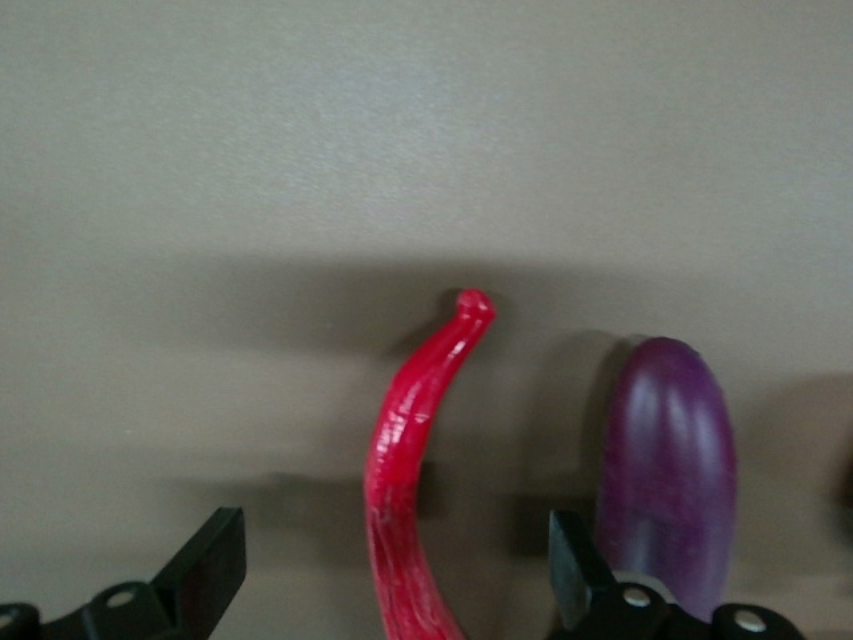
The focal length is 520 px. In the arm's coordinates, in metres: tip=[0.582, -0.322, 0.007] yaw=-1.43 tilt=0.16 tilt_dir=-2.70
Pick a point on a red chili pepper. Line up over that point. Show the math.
Red chili pepper: at (415, 440)
Spot straight below the gripper: (398, 521)
Error right in the picture ≈ 0.006 m
Error up in the picture ≈ 0.026 m
Picture right, in the arm's axes = (cos(yaw), sin(yaw)) = (cos(-1.43), sin(-1.43)) = (0.140, -0.990)
Picture up, in the arm's axes = (-sin(yaw), cos(yaw)) = (0.990, 0.140)
Move = error right * picture right + error up * picture up = 0.006 * (0.140, -0.990) + 0.026 * (0.990, 0.140) = (0.027, -0.002) m
Goal = tip + move = (0.582, -0.322) + (0.027, -0.002) = (0.609, -0.324) m
Distance to move = sqrt(0.027^2 + (-0.002)^2) = 0.027 m
Already lined up (within 0.02 m)? 0.027 >= 0.02, so no
